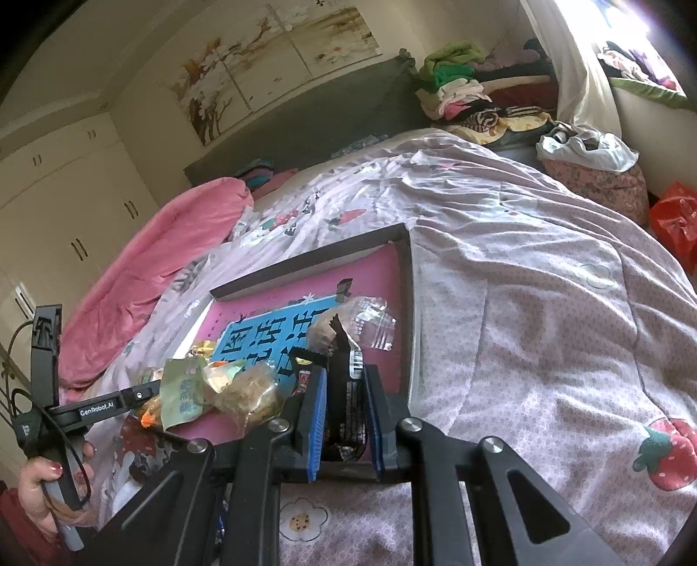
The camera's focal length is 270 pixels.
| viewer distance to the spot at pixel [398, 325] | 7.7 inches |
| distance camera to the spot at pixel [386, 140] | 57.7 inches |
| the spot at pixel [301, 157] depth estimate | 73.8 inches |
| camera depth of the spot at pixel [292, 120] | 67.3 inches |
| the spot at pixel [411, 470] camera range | 2.5 inches |
